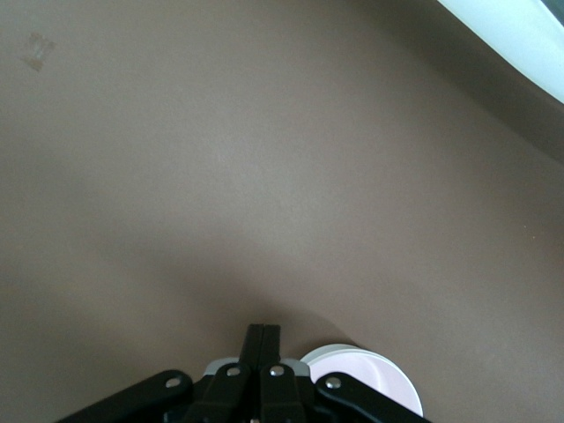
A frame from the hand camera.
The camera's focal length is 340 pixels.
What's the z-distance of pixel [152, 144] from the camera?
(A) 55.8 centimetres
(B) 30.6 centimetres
(B)

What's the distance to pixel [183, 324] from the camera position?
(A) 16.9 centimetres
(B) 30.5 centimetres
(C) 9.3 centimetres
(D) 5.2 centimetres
(B)

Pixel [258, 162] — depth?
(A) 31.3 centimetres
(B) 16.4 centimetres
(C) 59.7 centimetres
(A)

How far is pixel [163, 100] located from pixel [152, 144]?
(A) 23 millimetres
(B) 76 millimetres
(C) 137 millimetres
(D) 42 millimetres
(D)

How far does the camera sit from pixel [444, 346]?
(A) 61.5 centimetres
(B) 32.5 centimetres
(B)

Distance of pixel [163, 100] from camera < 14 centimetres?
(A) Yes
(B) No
(B)

